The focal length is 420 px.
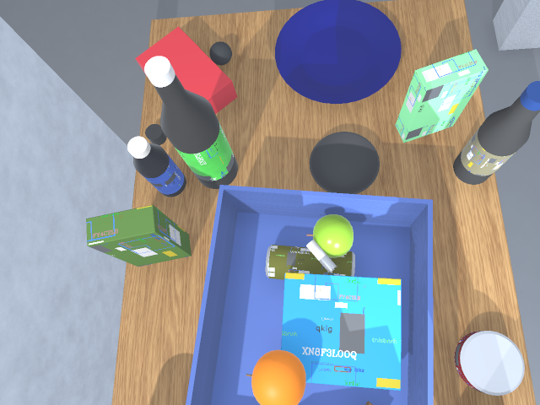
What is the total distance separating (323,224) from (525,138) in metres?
0.290

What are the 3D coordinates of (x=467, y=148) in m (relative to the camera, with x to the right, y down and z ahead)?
(0.302, -0.082, 0.650)

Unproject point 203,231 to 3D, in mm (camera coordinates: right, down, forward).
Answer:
(-114, 50, 728)

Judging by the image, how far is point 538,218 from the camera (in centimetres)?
139.0

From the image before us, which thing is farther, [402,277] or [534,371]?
[534,371]

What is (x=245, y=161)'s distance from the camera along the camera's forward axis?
2.493ft

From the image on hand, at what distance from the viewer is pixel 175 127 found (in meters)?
0.555

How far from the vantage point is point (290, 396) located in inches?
19.64

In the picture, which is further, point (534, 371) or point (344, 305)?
point (534, 371)

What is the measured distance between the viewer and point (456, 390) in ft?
2.013

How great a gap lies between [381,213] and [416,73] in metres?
0.208

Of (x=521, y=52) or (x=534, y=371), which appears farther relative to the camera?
(x=521, y=52)

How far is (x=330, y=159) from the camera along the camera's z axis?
739 mm

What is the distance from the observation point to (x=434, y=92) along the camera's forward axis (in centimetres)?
59.5

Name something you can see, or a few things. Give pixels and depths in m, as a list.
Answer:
- cylinder [155, 134]: 0.768 m
- plate [337, 51]: 0.805 m
- box [440, 94]: 0.608 m
- bottle [192, 126]: 0.557 m

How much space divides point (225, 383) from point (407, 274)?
32.8cm

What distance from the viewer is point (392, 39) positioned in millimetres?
783

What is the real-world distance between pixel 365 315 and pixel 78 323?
0.878 meters
